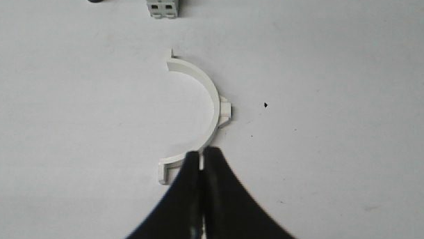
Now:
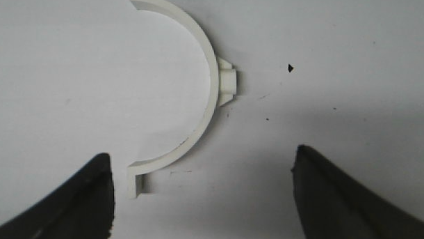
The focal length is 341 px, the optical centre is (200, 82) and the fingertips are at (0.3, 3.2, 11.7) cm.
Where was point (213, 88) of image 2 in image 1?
[216, 115]
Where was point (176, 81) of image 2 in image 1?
[191, 113]
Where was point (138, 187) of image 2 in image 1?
[165, 173]
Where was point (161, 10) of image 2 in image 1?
[185, 70]
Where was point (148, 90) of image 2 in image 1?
[172, 118]
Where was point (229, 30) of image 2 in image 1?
[226, 82]
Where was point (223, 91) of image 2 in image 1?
[222, 114]
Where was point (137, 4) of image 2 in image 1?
[171, 65]
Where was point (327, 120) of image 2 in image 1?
[290, 137]
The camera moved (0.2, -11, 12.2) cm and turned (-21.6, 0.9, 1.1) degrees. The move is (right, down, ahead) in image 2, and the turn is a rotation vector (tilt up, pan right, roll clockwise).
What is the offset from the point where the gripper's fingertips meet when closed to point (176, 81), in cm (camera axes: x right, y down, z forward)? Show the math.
Same point in image 1: (191, 113)
Lens distortion: small
With the camera's turn undone = (191, 113) rotated by (21.6, -0.9, -1.1) degrees = (184, -18)
Shift in y = -18 − 81 = -99 px
Pixels from centre = -18 − 82 = -100 px
Depth = (focal length × move down − pixels from centre × move ahead) ÷ shift = (341 × (-11) − (-100) × 12.2) ÷ (-99) = (-3751 − (-1220)) ÷ (-99) = -2531 ÷ (-99) = 25.6 cm
Right of the camera = (x − centre x) × depth ÷ focal length = (176 − 200) × 25.6 ÷ 341 = -1.8 cm
Down from the camera = (y − centre y) × depth ÷ focal length = (81 − 82) × 25.6 ÷ 341 = -0.1 cm
From the fingertips = (right, down, depth) − fingertips = (-1.8, -0.1, 25.6) − (0.3, 3.2, 11.7) = (-2.1, -3.3, 13.9) cm
Between the fingers? no
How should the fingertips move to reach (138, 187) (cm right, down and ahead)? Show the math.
Same point in image 1: (165, 173)
Lens distortion: small
With the camera's turn undone = (165, 173) rotated by (21.6, -0.9, -1.1) degrees = (161, 43)
Shift in y = 43 − 187 = -144 px
Pixels from centre = 43 − 82 = -39 px
Depth = (focal length × move down − pixels from centre × move ahead) ÷ shift = (341 × (-11) − (-39) × 12.2) ÷ (-144) = (-3751 − (-475.8)) ÷ (-144) = -3275.2 ÷ (-144) = 22.7 cm
Right of the camera = (x − centre x) × depth ÷ focal length = (138 − 200) × 22.7 ÷ 341 = -4.1 cm
Down from the camera = (y − centre y) × depth ÷ focal length = (187 − 82) × 22.7 ÷ 341 = 7.0 cm
From the fingertips = (right, down, depth) − fingertips = (-4.1, 7.0, 22.7) − (0.3, 3.2, 11.7) = (-4.4, 3.8, 11.0) cm
Between the fingers? no
